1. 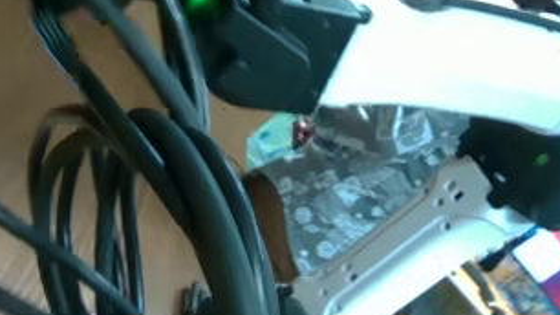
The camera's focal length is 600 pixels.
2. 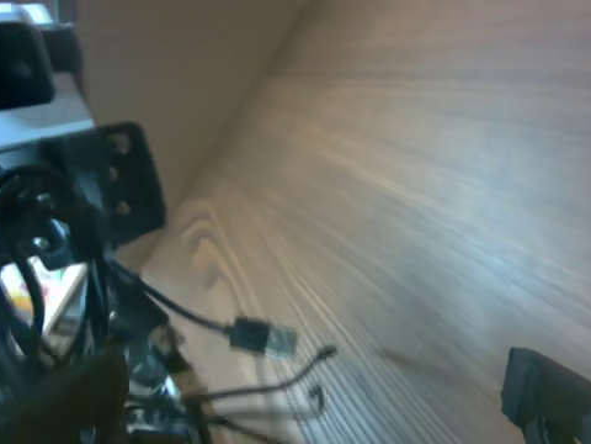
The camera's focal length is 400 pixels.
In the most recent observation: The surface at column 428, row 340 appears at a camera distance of 31.3 cm.
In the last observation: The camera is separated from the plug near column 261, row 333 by 17.7 cm.
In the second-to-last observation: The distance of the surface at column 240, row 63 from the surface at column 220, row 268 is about 16.8 cm.
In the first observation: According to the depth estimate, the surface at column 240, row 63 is 24.0 cm from the camera.
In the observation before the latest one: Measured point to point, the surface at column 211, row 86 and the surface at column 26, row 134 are 42.3 cm apart.
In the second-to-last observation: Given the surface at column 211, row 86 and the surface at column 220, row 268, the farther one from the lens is the surface at column 211, row 86.
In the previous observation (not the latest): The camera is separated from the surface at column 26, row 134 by 59.8 cm.
